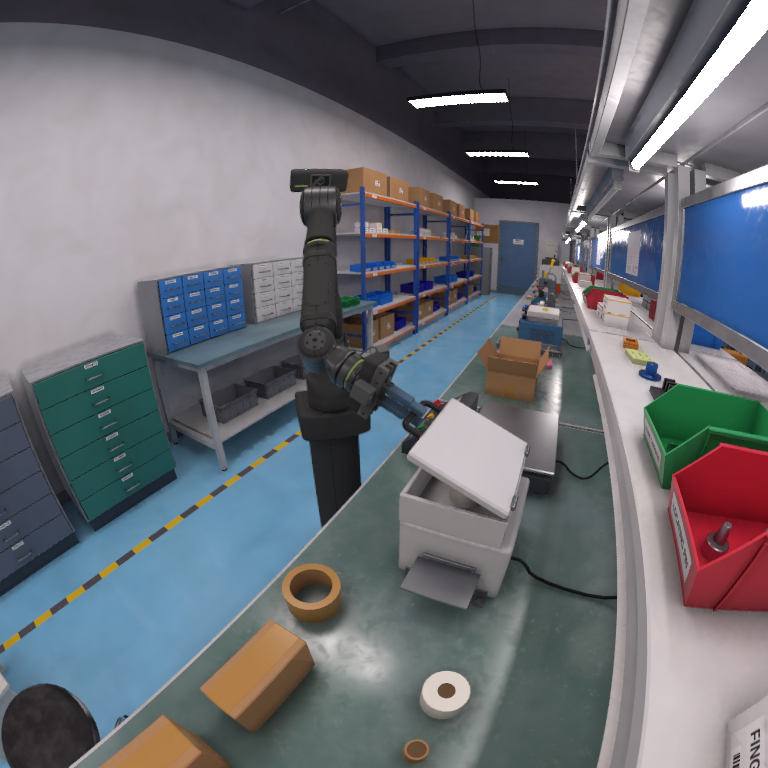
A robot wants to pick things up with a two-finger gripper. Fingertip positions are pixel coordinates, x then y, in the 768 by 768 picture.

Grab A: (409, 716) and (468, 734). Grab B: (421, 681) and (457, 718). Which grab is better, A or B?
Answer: B

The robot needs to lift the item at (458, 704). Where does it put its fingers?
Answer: [[415, 687], [472, 705]]

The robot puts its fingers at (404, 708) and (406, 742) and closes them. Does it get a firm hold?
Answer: No

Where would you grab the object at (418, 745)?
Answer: [[396, 746], [433, 758]]

